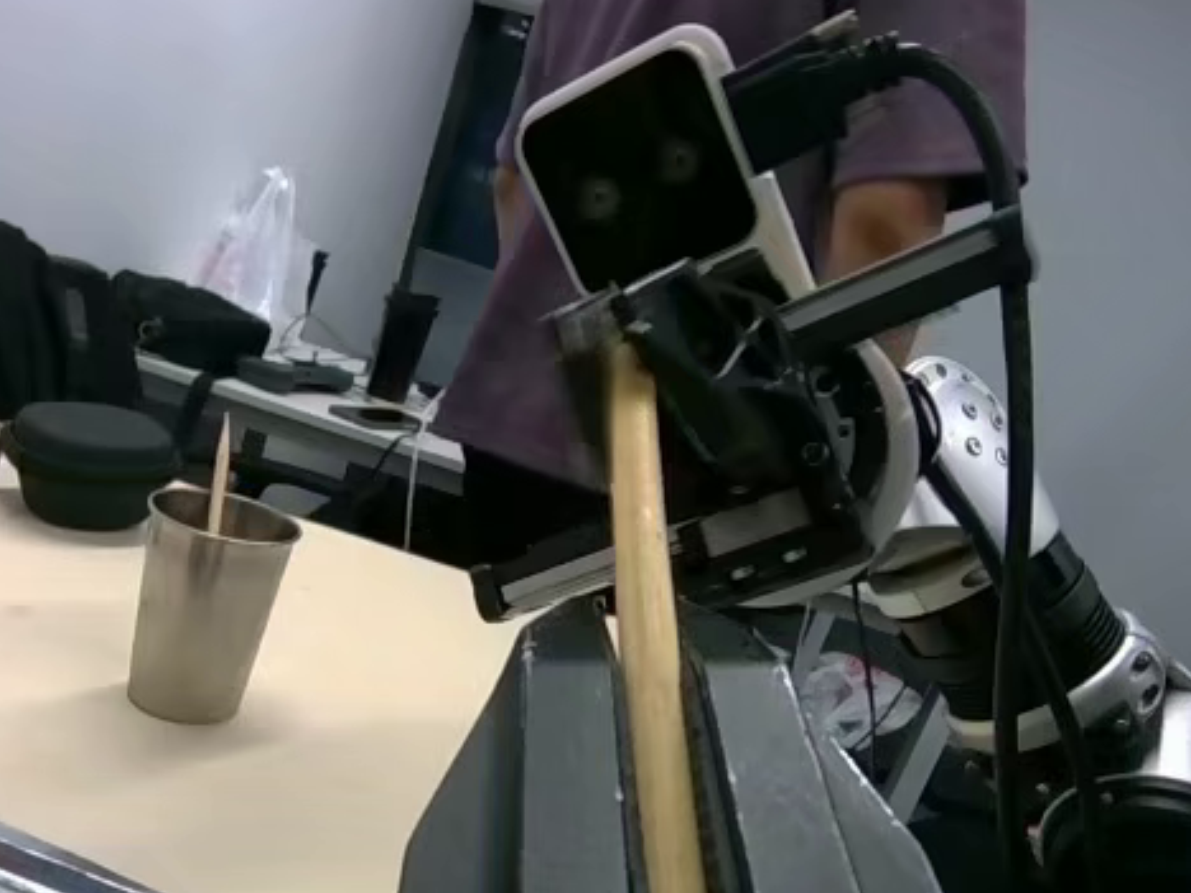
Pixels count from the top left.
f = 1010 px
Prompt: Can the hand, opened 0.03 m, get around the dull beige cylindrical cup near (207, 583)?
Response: No

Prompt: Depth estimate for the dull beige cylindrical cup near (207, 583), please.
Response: 40.7 cm

